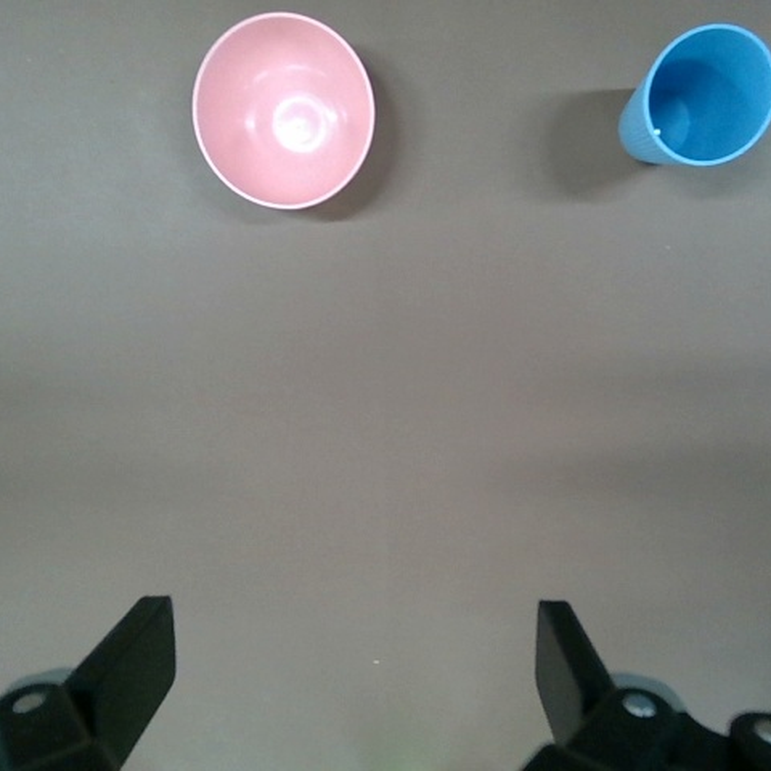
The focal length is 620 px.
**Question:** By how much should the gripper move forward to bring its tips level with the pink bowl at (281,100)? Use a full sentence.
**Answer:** In the gripper's forward direction, the gap from the tips to the pink bowl at (281,100) measures 36.4 cm.

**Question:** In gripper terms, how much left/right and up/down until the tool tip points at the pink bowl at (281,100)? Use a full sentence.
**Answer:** To face the pink bowl at (281,100) head-on, the hand should translate 8.2 cm left and 25.0 cm up.

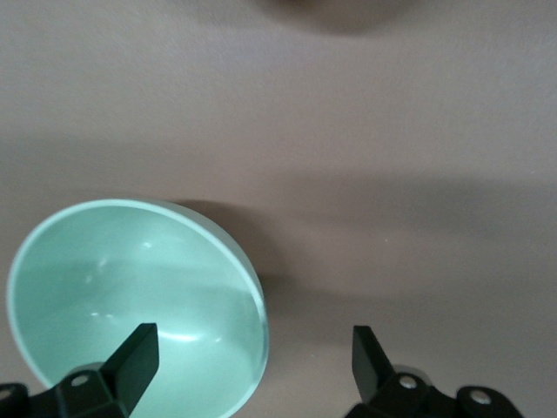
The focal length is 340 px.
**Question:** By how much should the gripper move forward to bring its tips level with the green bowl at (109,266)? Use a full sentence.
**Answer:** In the gripper's forward direction, the gap from the tips to the green bowl at (109,266) measures 4.1 cm.

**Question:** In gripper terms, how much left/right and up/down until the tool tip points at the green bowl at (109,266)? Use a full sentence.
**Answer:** To face the green bowl at (109,266) head-on, the hand should translate 9.2 cm left and 2.2 cm up.

